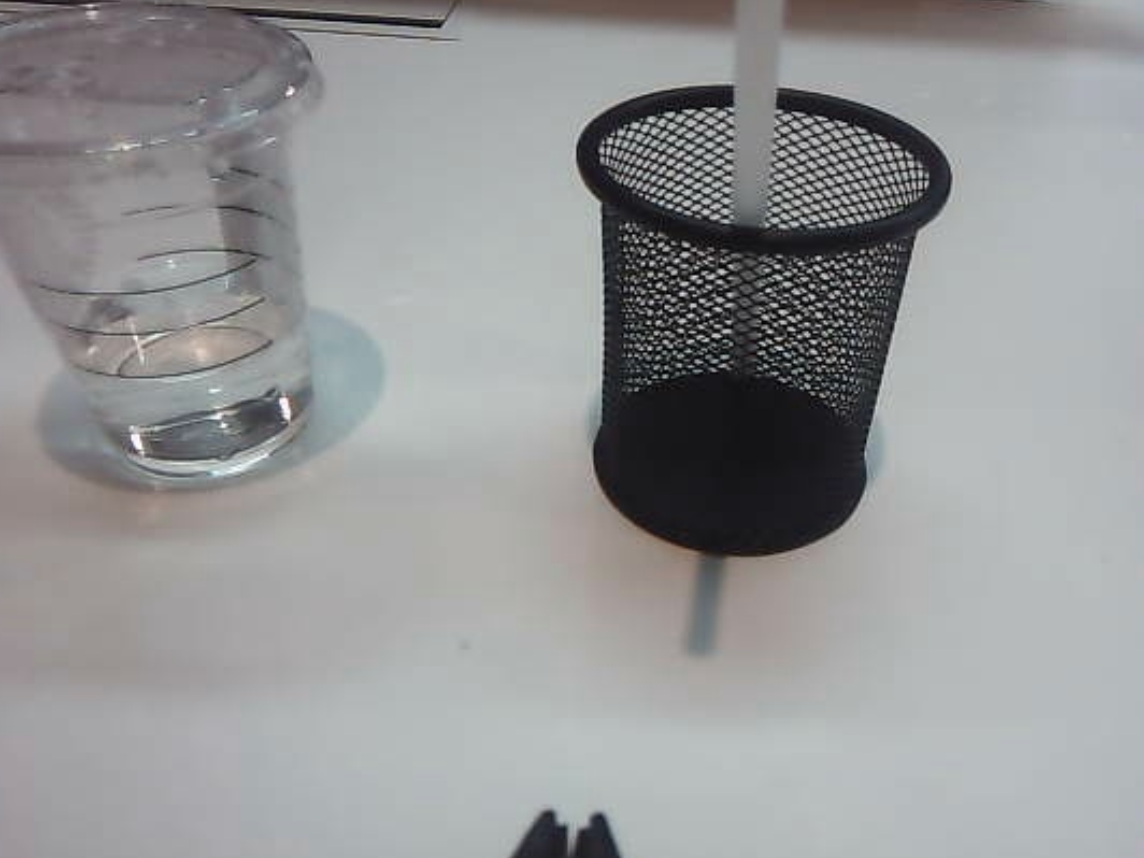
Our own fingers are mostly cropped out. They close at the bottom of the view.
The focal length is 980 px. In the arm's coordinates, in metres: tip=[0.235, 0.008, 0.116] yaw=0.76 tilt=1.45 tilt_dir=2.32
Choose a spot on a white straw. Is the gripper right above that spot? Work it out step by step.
White straw: pixel (758, 95)
Going straight down, the gripper lands: below the image
Offset right in the image ≈ 0.024 m
Offset up in the image ≈ 0.159 m
Image right, in the arm's axes = (cos(yaw), sin(yaw)) = (cos(0.76), sin(0.76)) = (0.725, 0.689)
Image up, in the arm's axes = (-sin(yaw), cos(yaw)) = (-0.689, 0.725)
Move = offset right × image right + offset up × image up = 0.024 × (0.725, 0.689) + 0.159 × (-0.689, 0.725) = (-0.092, 0.132) m
Goal = tip + move = (0.235, 0.008) + (-0.092, 0.132) = (0.143, 0.140) m
Length of the move = √((-0.092)² + 0.132²) = 0.161 m
Lined up (within 0.02 m)? 0.161 ≥ 0.02, so no
